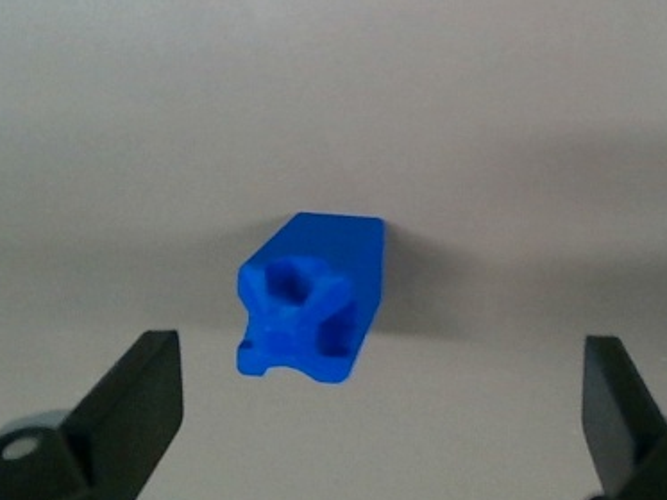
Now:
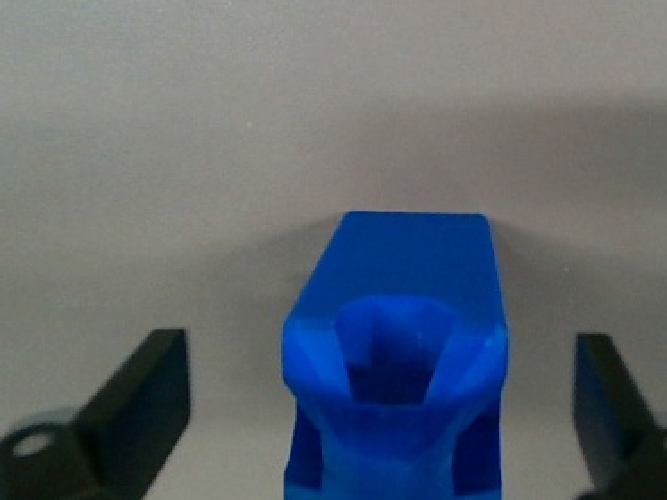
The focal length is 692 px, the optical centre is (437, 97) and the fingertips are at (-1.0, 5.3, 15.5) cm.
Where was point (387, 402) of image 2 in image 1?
[286, 305]
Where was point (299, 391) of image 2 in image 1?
[246, 302]
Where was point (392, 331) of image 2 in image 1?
[299, 276]
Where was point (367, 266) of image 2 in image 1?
[293, 243]
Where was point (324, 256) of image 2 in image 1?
[271, 237]
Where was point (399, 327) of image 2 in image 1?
[303, 274]
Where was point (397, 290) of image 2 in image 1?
[306, 254]
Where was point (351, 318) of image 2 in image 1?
[277, 268]
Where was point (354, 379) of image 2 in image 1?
[272, 296]
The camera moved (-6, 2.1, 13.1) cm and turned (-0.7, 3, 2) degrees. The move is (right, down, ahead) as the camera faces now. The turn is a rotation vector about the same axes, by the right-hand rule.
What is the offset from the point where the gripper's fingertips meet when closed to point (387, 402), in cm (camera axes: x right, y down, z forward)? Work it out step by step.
In image 1: (286, 305)
Lens distortion: small
With the camera's turn undone = (286, 305) rotated by (0.7, -3, -2) degrees = (256, 304)
Parallax in x = 256 - 387 = -131 px
Pixels from centre = 256 - 437 = -181 px
Depth = (focal length * move right - pixels from centre * move ahead) / parallax = (692 * (-6) - (-181) * 13.1) / (-131) = (-4152 - (-2371.1)) / (-131) = -1780.9 / (-131) = 13.6 cm
Right of the camera = (x - centre x) * depth / focal length = (387 - 437) * 13.6 / 692 = -1.0 cm
Down from the camera = (y - centre y) * depth / focal length = (402 - 97) * 13.6 / 692 = 6.0 cm
From the fingertips = (right, down, depth) - fingertips = (-1.0, 6.0, 13.6) - (-1.0, 5.3, 15.5) = (0.0, 0.7, -1.9) cm
Would the fingertips close on that exact spot? yes
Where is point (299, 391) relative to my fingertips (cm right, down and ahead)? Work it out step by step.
In image 1: (246, 302)
Lens distortion: small
With the camera's turn undone = (246, 302) rotated by (0.7, -3, -2) degrees = (214, 303)
Parallax in y = 303 - 391 = -88 px
Pixels from centre = 303 - 97 = 206 px
Depth = (focal length * move down - pixels from centre * move ahead) / parallax = (692 * 2.1 - 206 * 13.1) / (-88) = (1453.2 - 2698.6) / (-88) = -1245.4 / (-88) = 14.2 cm
Right of the camera = (x - centre x) * depth / focal length = (299 - 437) * 14.2 / 692 = -2.8 cm
Down from the camera = (y - centre y) * depth / focal length = (391 - 97) * 14.2 / 692 = 6.0 cm
From the fingertips = (right, down, depth) - fingertips = (-2.8, 6.0, 14.2) - (-1.0, 5.3, 15.5) = (-1.8, 0.7, -1.3) cm
Would the fingertips close on that exact spot? yes
